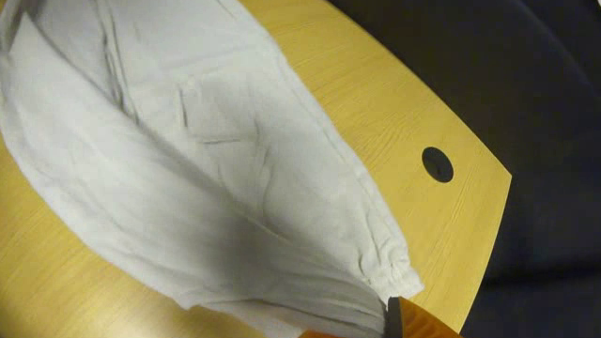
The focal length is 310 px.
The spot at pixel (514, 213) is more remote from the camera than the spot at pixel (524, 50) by 6.2 inches.
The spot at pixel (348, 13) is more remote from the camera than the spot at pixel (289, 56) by 4.0 inches.
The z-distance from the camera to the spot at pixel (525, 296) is 14.4 inches.
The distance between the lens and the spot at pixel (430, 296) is 10.3 inches.
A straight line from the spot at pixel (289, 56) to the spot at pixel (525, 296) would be 22.6 inches long.
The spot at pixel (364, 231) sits 10.2 inches from the camera.
